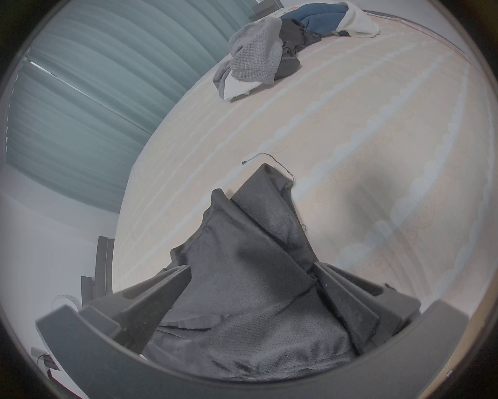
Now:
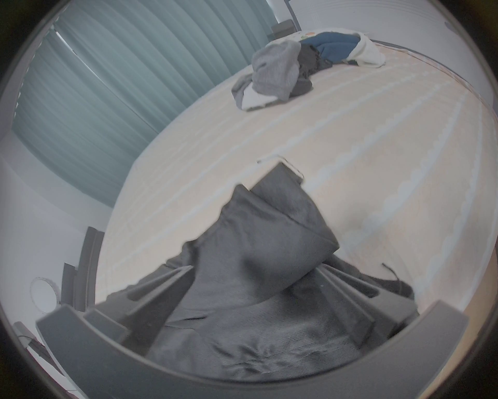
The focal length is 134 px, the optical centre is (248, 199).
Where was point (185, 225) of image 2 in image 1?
[179, 236]
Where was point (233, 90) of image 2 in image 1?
[215, 80]
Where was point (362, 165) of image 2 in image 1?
[365, 157]
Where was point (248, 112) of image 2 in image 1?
[232, 102]
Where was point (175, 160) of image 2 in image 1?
[166, 164]
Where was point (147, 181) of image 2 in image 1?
[144, 187]
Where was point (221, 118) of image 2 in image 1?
[207, 113]
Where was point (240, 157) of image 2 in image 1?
[225, 157]
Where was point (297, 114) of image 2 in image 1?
[284, 99]
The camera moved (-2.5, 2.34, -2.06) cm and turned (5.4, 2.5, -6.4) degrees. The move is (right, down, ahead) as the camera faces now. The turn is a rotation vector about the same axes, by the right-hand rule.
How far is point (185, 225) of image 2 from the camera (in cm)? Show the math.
Same point in image 1: (179, 236)
Lens distortion: too large to triangulate
Estimated depth ≈ 22.4 cm
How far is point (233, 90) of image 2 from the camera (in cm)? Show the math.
Same point in image 1: (215, 80)
Lens distortion: too large to triangulate
Estimated depth ≈ 35.2 cm
